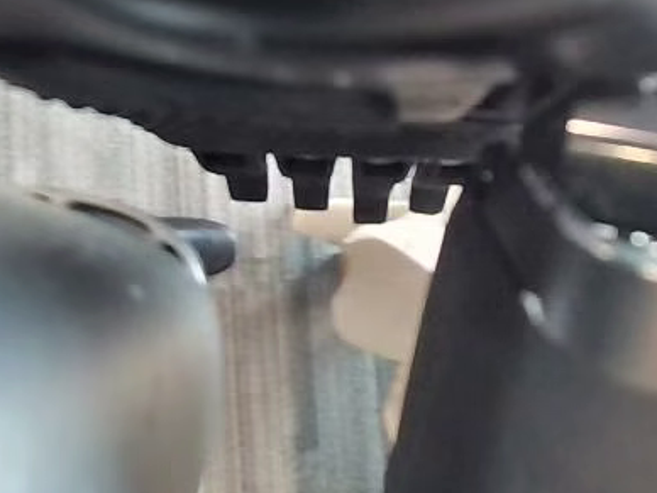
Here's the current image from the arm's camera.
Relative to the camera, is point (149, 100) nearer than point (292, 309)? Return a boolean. true
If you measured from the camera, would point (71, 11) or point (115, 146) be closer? point (71, 11)
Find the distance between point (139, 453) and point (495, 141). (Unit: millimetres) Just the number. 64
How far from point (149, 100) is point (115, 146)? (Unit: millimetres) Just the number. 529
